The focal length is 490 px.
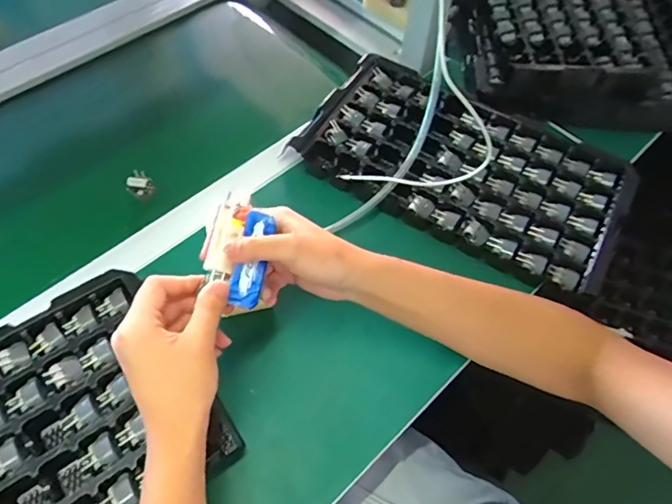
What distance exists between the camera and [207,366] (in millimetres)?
356

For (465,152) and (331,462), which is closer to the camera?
(331,462)

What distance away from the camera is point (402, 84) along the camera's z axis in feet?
2.062

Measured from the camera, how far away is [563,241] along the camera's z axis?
519mm

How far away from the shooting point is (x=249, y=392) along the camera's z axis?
44.6 centimetres

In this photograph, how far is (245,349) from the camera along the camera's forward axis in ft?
1.487

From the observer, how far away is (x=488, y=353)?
0.447 metres

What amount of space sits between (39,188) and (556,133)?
98.6cm

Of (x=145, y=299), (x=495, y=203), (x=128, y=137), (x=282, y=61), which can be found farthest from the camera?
(x=128, y=137)

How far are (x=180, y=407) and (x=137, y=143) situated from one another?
80.8 cm

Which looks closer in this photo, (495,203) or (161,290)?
(161,290)

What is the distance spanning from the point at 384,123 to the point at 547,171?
0.649 feet

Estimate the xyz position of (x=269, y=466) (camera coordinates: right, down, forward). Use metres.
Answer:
(-0.058, 0.187, 0.424)

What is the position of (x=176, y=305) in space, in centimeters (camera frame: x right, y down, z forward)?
(-12.7, 4.3, 38.7)

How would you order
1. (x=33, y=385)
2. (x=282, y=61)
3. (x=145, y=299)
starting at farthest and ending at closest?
(x=282, y=61) > (x=33, y=385) > (x=145, y=299)

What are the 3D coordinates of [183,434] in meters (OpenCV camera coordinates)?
(-0.108, 0.129, 0.343)

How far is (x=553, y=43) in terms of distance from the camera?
653 millimetres

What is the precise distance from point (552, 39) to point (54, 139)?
0.918 m

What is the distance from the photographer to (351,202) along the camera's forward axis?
0.563 meters

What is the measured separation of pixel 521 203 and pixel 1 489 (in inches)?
21.42

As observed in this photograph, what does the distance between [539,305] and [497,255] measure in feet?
0.282

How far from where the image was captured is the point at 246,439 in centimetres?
43.0
